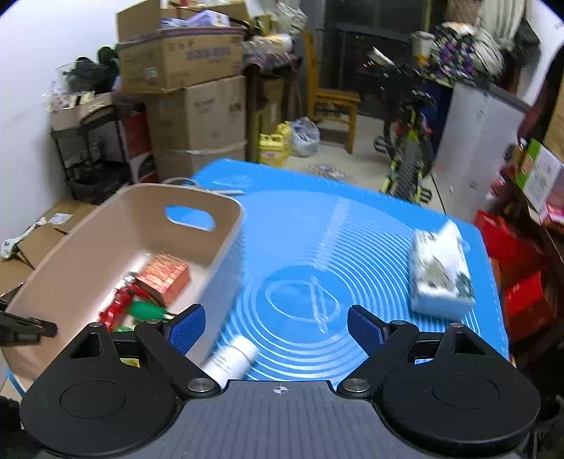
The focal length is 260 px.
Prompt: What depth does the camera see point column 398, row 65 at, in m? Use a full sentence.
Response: Measured from the camera, point column 398, row 65 is 1.051 m away.

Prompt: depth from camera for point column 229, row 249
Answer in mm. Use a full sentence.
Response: Point column 229, row 249 is at a depth of 259 mm.

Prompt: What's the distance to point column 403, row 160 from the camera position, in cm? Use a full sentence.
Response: The range from the camera to point column 403, row 160 is 74.4 cm.

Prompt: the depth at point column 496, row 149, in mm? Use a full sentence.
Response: The estimated depth of point column 496, row 149 from the camera is 931 mm.

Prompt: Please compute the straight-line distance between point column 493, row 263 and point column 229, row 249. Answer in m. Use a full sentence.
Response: A string stretched from point column 493, row 263 to point column 229, row 249 would measure 0.696 m.

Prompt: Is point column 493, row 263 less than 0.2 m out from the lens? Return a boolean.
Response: False

